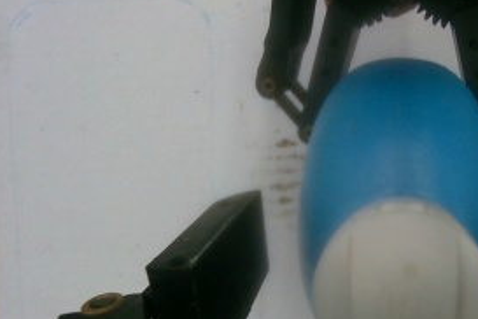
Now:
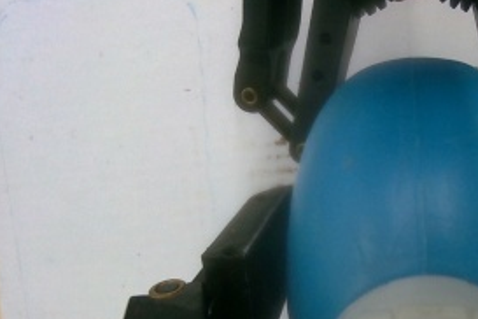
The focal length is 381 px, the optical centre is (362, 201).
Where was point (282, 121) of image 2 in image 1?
[293, 109]
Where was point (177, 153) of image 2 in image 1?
[183, 150]
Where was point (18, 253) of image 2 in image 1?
[18, 239]
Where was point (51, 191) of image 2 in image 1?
[57, 181]
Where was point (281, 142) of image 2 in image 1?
[282, 144]
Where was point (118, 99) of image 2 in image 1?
[129, 96]
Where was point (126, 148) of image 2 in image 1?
[134, 142]
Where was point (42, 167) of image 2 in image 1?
[50, 157]
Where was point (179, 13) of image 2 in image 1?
[194, 21]
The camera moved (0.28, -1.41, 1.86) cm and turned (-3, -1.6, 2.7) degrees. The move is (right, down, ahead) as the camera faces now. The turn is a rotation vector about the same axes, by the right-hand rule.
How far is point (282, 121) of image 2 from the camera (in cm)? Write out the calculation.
Match in image 1: (293, 109)
Lens distortion: small
Corrected for the turn = (293, 109) rotated by (3, 1.6, -2.7) degrees = (298, 91)
Shift in y = 91 - 121 = -30 px
Pixels from centre = 91 - 201 = -110 px
Depth = (focal length * move down - pixels from centre * move ahead) / shift = (381 * (-1.41) - (-110) * 1.86) / (-30) = (-537.21 - (-204.6)) / (-30) = -332.61 / (-30) = 11.1 cm
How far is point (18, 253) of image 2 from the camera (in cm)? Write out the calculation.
Match in image 1: (18, 239)
Lens distortion: small
Corrected for the turn = (18, 239) rotated by (3, 1.6, -2.7) degrees = (40, 234)
Shift in x = 40 - 18 = 22 px
Pixels from centre = 40 - 362 = -322 px
Depth = (focal length * move right - pixels from centre * move ahead) / shift = (381 * 0.28 - (-322) * 1.86) / 22 = (106.68 - (-598.92)) / 22 = 705.6 / 22 = 32.1 cm
